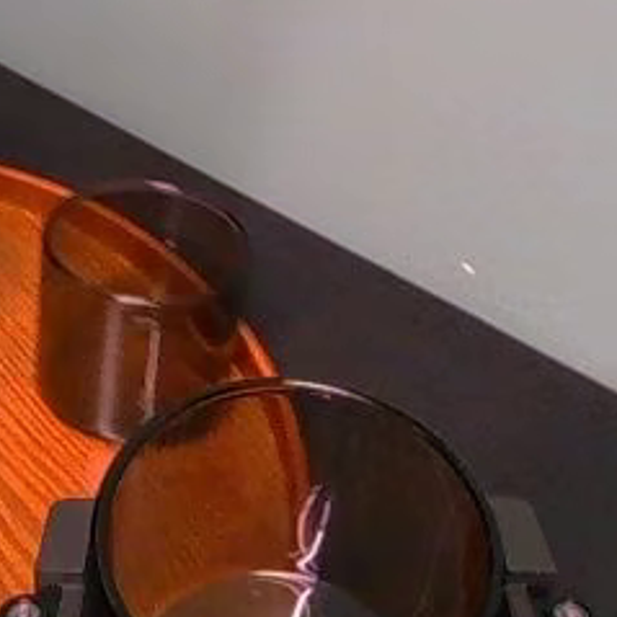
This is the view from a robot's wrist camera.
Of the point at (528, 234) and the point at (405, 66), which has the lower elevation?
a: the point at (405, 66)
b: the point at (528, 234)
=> b
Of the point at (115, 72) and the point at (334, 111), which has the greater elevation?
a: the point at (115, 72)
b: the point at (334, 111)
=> b
